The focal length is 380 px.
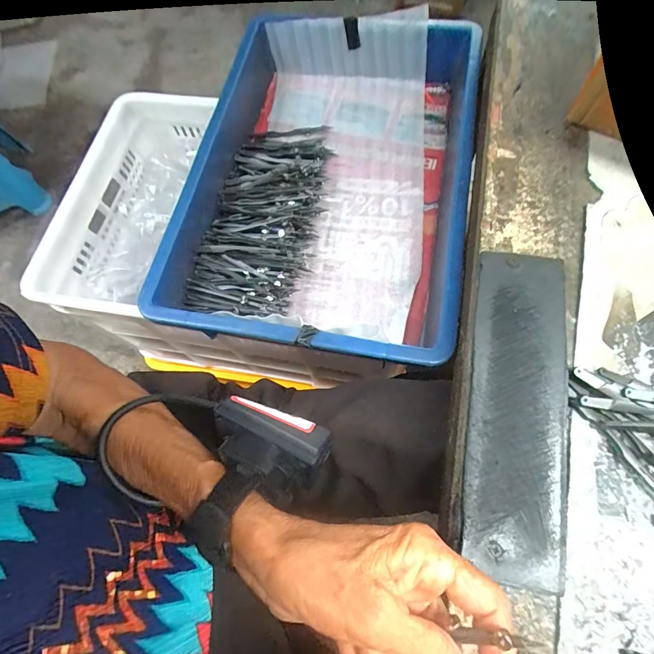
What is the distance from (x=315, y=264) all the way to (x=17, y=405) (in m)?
0.293

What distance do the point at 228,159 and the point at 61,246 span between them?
0.824 feet

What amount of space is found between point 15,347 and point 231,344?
30.4 centimetres

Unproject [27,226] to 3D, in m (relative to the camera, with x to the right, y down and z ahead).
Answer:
(-0.871, -0.294, 1.092)

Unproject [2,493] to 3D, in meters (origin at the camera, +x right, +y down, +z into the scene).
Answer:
(-0.149, 0.077, 0.173)

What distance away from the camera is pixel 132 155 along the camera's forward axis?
559 mm

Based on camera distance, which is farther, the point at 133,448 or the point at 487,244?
the point at 487,244

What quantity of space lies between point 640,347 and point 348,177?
13.38 inches

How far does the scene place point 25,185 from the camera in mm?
1022

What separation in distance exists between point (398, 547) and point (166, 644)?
157 mm

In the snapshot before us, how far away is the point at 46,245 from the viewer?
478 mm

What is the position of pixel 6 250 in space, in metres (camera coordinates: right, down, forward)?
(-0.945, -0.227, 1.105)

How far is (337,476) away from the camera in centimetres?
29.9

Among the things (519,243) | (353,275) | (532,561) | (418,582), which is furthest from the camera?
(353,275)

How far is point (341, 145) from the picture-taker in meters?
0.478

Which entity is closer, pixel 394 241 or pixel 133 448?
pixel 133 448

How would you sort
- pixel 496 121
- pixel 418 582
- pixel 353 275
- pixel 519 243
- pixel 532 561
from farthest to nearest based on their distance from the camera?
1. pixel 353 275
2. pixel 496 121
3. pixel 519 243
4. pixel 532 561
5. pixel 418 582

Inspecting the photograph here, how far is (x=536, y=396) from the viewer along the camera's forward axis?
24.4cm

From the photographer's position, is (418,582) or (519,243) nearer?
(418,582)

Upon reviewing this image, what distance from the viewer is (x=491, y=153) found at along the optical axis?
0.324m

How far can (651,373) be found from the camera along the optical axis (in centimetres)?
25.5

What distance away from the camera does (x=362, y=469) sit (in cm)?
30.0

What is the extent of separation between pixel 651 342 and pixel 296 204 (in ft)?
1.079
